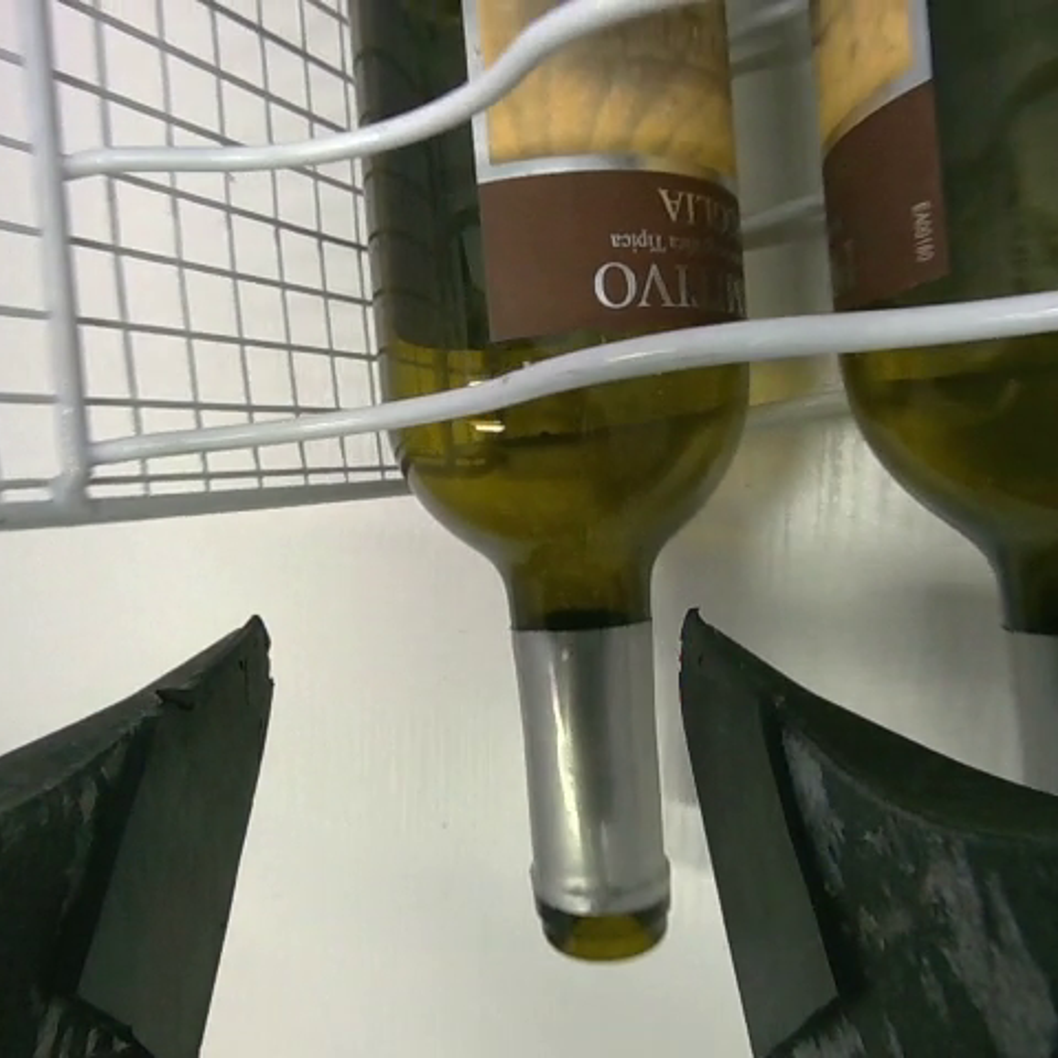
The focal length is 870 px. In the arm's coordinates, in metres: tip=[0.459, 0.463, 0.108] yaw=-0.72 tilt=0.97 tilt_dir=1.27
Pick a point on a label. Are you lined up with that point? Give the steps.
Label: pixel (607, 155)
Spot straight below the gripper: (537, 632)
Error right in the picture ≈ 0.026 m
Error up in the picture ≈ 0.080 m
Picture right, in the arm's axes = (cos(yaw), sin(yaw)) = (cos(-0.72), sin(-0.72)) = (0.752, -0.659)
Picture up, in the arm's axes = (-sin(yaw), cos(yaw)) = (0.659, 0.752)
Move = error right · picture right + error up · picture up = 0.026 · (0.752, -0.659) + 0.080 · (0.659, 0.752) = (0.072, 0.043) m
New position = tip + move = (0.459, 0.463) + (0.072, 0.043) = (0.531, 0.506) m
Length of the move = √(0.072² + 0.043²) = 0.084 m
Lined up (within 0.02 m)? 0.084 ≥ 0.02, so no
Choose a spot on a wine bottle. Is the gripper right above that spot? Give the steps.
Wine bottle: pixel (558, 225)
Spot straight below the gripper: (537, 632)
Error right in the picture ≈ 0.018 m
Error up in the picture ≈ 0.069 m
Picture right, in the arm's axes = (cos(yaw), sin(yaw)) = (cos(-0.72), sin(-0.72)) = (0.752, -0.659)
Picture up, in the arm's axes = (-sin(yaw), cos(yaw)) = (0.659, 0.752)
Move = error right · picture right + error up · picture up = 0.018 · (0.752, -0.659) + 0.069 · (0.659, 0.752) = (0.059, 0.040) m
New position = tip + move = (0.459, 0.463) + (0.059, 0.040) = (0.518, 0.503) m
Length of the move = √(0.059² + 0.040²) = 0.071 m
Lined up (within 0.02 m)? 0.071 ≥ 0.02, so no
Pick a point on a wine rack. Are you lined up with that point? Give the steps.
Wine rack: pixel (117, 208)
Spot straight below the gripper: (537, 632)
Error right in the picture ≈ -0.194 m
Error up in the picture ≈ 0.135 m
Picture right, in the arm's axes = (cos(yaw), sin(yaw)) = (cos(-0.72), sin(-0.72)) = (0.752, -0.659)
Picture up, in the arm's axes = (-sin(yaw), cos(yaw)) = (0.659, 0.752)
Move = error right · picture right + error up · picture up = -0.194 · (0.752, -0.659) + 0.135 · (0.659, 0.752) = (-0.057, 0.229) m
New position = tip + move = (0.459, 0.463) + (-0.057, 0.229) = (0.402, 0.692) m
Length of the move = √((-0.057)² + 0.229²) = 0.236 m
Lined up (within 0.02 m)? 0.236 ≥ 0.02, so no
